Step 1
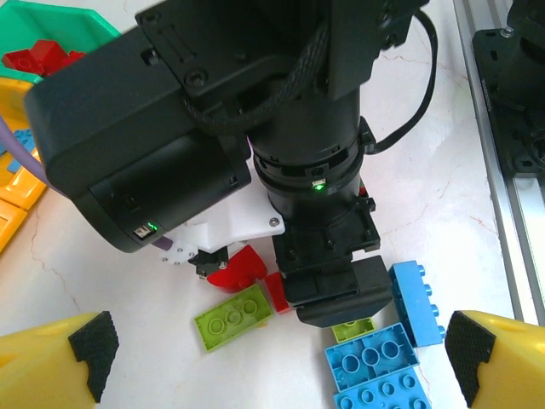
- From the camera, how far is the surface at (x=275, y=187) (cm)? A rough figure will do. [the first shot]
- roughly 17 centimeters
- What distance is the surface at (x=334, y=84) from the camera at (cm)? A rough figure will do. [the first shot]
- roughly 10 centimeters
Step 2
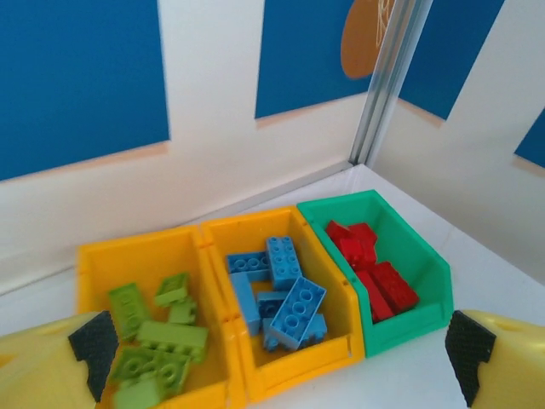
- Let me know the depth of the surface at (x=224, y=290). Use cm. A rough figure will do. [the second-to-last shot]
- roughly 30 centimeters
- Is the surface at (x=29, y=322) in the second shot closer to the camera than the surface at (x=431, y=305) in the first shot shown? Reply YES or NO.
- NO
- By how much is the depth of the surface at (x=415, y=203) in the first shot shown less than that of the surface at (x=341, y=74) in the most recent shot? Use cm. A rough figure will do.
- 21 centimeters
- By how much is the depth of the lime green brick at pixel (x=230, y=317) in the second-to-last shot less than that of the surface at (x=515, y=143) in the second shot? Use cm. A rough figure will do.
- 19 centimeters
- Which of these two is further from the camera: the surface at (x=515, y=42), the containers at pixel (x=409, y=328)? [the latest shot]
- the surface at (x=515, y=42)
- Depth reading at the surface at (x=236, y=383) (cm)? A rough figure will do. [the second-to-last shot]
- roughly 28 centimeters
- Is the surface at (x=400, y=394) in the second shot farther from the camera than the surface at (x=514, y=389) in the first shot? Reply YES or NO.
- YES
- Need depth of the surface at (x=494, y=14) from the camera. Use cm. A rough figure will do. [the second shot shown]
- roughly 45 centimeters
